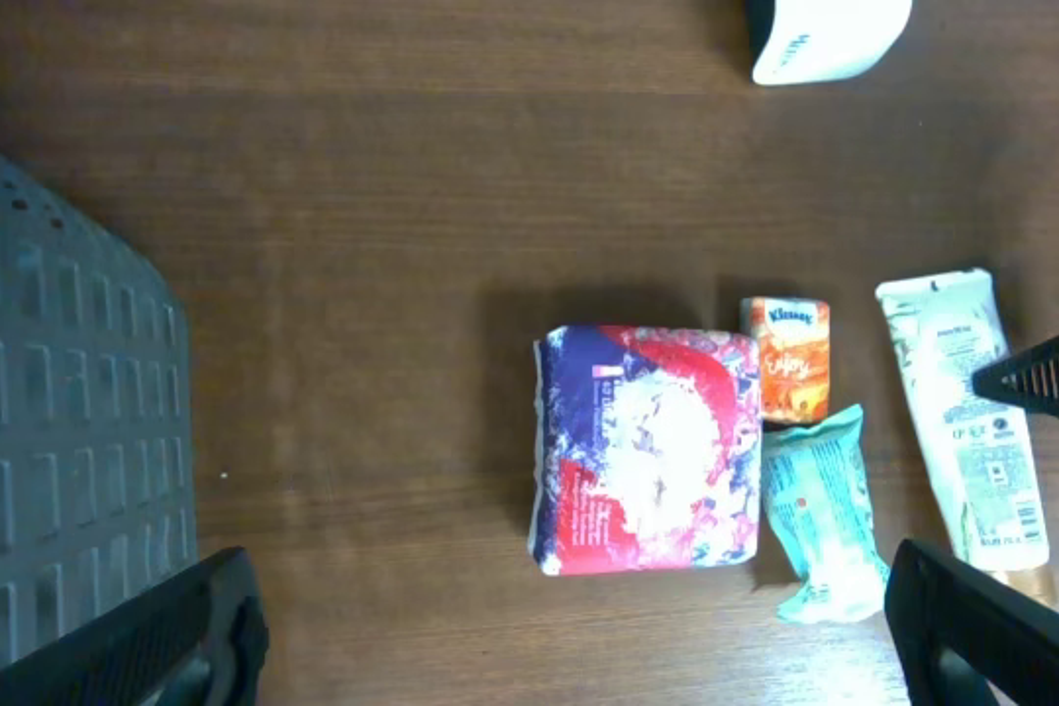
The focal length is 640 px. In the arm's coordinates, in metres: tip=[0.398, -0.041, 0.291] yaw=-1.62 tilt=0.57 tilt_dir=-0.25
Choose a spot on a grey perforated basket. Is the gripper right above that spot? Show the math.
Grey perforated basket: pixel (73, 532)
Spot straight below the gripper: (515, 459)
Offset right in the picture: about -0.166 m
Offset up in the picture: about -0.019 m
Picture right, in the arm's axes = (cos(yaw), sin(yaw)) = (cos(-1.62), sin(-1.62)) = (-0.049, -0.999)
Picture up, in the arm's axes = (-sin(yaw), cos(yaw)) = (0.999, -0.049)
Move = offset right * picture right + offset up * picture up = -0.166 * (-0.049, -0.999) + (-0.019) * (0.999, -0.049) = (-0.011, 0.167) m
Goal = tip + move = (0.398, -0.041) + (-0.011, 0.167) = (0.387, 0.126) m
Length of the move = sqrt((-0.011)^2 + 0.167^2) = 0.167 m
Lined up (within 0.02 m)? 0.167 >= 0.02, so no
